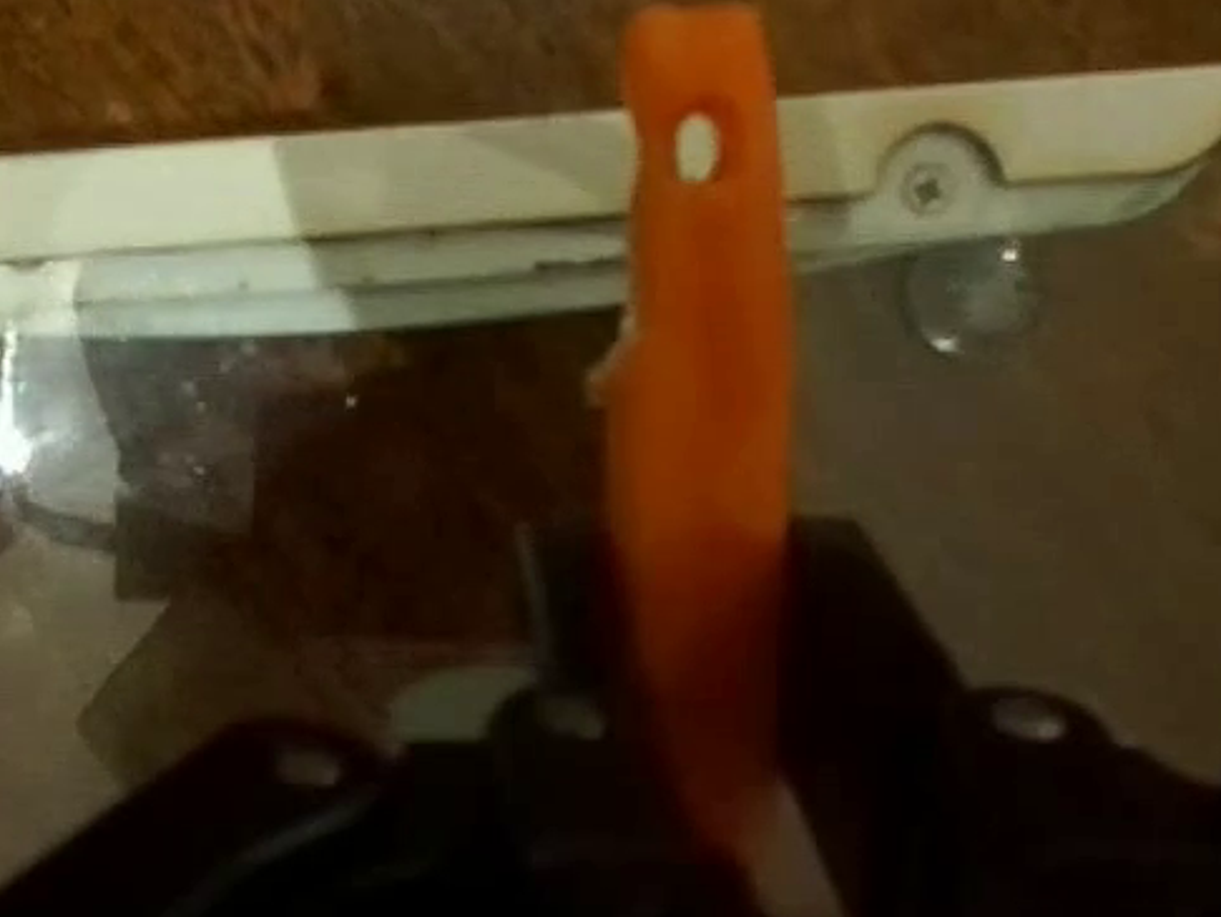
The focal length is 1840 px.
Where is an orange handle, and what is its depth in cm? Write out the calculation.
Location: (697, 395)
Opposite edges: (606, 430), (790, 430)
Apparent size = 790 - 606 = 184 px
True size ≈ 1.5 cm
Distance from the camera = focal length * true size / apparent size = 1840 * 1.5 / 184 = 15.0 cm
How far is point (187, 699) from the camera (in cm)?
25.3
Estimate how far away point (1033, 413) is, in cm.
25.8
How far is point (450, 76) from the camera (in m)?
0.252
